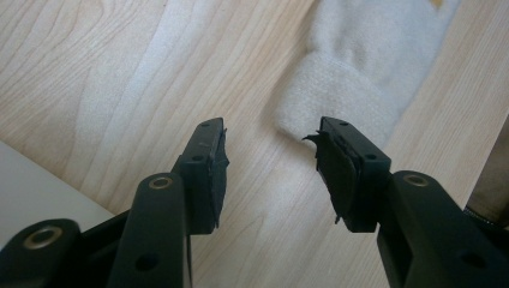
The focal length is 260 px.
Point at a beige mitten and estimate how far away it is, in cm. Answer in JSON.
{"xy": [375, 39], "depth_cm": 15.6}
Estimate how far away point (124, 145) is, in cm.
15.1
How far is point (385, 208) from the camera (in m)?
0.077
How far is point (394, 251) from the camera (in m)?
0.070
